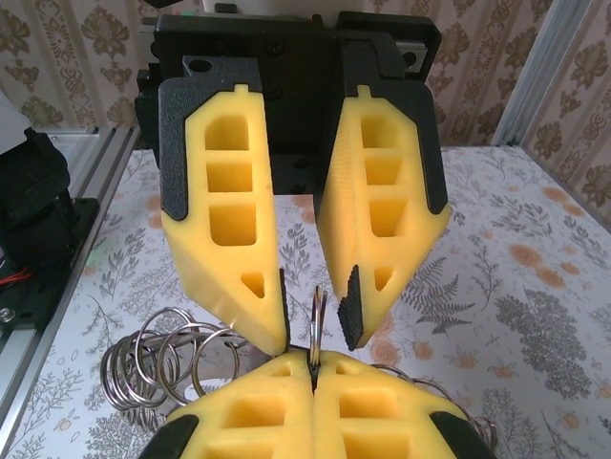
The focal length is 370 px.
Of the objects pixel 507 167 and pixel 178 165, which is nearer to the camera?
pixel 178 165

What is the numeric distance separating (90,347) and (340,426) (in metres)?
0.372

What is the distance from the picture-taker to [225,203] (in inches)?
3.50

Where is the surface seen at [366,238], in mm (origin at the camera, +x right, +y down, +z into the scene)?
(14, 2, 94)

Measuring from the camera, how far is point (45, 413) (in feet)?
1.010

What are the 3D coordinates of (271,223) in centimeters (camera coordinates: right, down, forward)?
(-0.9, -0.1, 8.9)

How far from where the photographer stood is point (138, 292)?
406mm

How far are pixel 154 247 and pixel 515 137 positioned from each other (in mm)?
720

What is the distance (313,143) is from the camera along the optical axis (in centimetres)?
14.3

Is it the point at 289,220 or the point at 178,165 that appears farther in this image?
the point at 289,220

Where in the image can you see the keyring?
(316, 320)

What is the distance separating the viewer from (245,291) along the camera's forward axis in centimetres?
8.3

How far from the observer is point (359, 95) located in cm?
10.6

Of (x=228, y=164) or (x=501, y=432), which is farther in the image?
(x=501, y=432)

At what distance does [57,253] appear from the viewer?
1.342ft

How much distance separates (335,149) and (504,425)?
0.330m

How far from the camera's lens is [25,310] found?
1.209 feet
